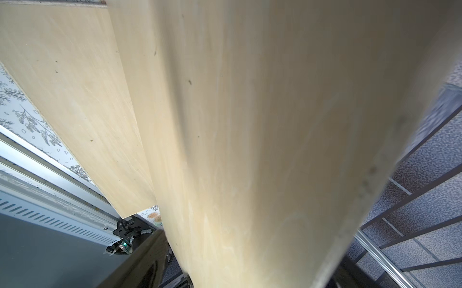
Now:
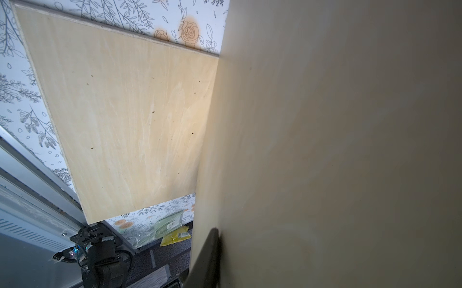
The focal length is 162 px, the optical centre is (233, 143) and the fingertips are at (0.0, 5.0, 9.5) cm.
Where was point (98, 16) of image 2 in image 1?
out of view
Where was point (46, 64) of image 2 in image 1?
[10, 58]
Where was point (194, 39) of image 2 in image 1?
out of view
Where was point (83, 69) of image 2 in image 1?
[45, 55]
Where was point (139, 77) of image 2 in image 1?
[103, 54]
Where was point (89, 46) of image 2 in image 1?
[38, 27]
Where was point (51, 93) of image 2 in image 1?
[28, 88]
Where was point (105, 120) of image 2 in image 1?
[90, 108]
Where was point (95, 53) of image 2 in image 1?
[47, 34]
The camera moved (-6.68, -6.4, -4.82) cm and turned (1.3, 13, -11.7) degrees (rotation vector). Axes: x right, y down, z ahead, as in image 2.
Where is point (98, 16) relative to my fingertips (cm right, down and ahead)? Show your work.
Same point in image 1: out of view, so can't triangulate
Estimated depth ≈ 17.9 cm
Right of the camera ≈ -15.0 cm
Down from the camera ≈ -13.1 cm
From the fingertips = (right, down, depth) − fingertips = (-15.0, -13.1, 17.9) − (0.0, 5.0, 9.5) = (-15.0, -18.1, 8.4) cm
Between the fingers? no
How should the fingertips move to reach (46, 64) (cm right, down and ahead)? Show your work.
Same point in image 1: (10, 58)
Lens distortion: small
Corrected for the turn = (10, 58) rotated by (-1.3, -13, 11.7) degrees = (-102, -43)
Parallax in x = -102 − 46 = -148 px
Pixels from centre = -102 − 233 = -335 px
Depth = (focal length × move right − pixels from centre × move ahead) ÷ parallax = (162 × (-6.68) − (-335) × (-4.82)) ÷ (-148) = (-1082.16 − 1614.7) ÷ (-148) = -2696.86 ÷ (-148) = 18.2 cm
Right of the camera ≈ -21.0 cm
Down from the camera ≈ -8.2 cm
From the fingertips = (right, down, depth) − fingertips = (-21.0, -8.2, 18.2) − (0.0, 5.0, 9.5) = (-21.0, -13.2, 8.7) cm
Between the fingers? no
